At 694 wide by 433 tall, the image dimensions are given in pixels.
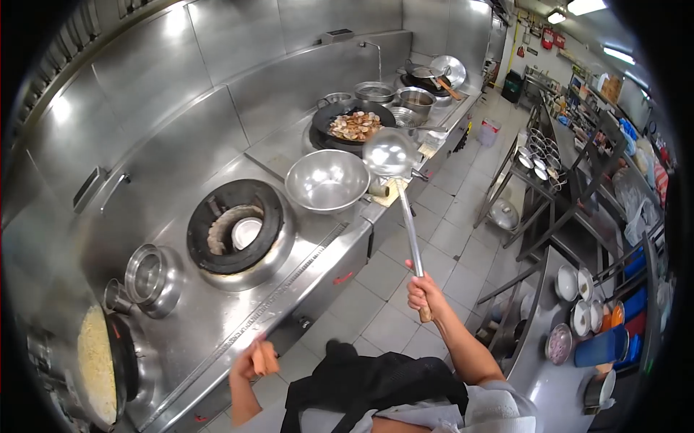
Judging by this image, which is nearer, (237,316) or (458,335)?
(458,335)

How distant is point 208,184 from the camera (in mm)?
1238

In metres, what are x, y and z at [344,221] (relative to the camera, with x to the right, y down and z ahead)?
(0.007, 0.007, 1.013)

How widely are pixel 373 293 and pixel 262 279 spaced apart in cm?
87.5

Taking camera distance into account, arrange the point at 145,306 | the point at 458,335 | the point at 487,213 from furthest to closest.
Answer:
the point at 487,213, the point at 145,306, the point at 458,335

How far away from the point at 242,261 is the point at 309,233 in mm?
330

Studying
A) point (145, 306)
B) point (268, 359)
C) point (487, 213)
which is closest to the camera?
point (268, 359)

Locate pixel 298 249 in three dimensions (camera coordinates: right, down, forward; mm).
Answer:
(-189, 129, 944)

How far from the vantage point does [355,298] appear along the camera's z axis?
144.5 centimetres

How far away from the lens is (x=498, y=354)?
0.77 meters

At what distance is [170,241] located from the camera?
974 millimetres

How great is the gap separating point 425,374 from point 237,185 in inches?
42.64

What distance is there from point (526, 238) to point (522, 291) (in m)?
1.04

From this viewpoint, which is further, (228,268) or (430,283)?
(228,268)

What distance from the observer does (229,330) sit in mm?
772

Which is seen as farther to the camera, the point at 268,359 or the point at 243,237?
the point at 243,237

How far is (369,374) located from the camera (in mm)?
271

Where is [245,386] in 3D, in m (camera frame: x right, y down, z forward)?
(-0.267, 0.457, 0.436)

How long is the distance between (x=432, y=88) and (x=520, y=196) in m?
1.45

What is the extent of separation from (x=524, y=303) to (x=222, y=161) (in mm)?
2024

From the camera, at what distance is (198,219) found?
881 millimetres

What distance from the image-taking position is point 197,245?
2.629ft

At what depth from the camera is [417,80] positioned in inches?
66.09
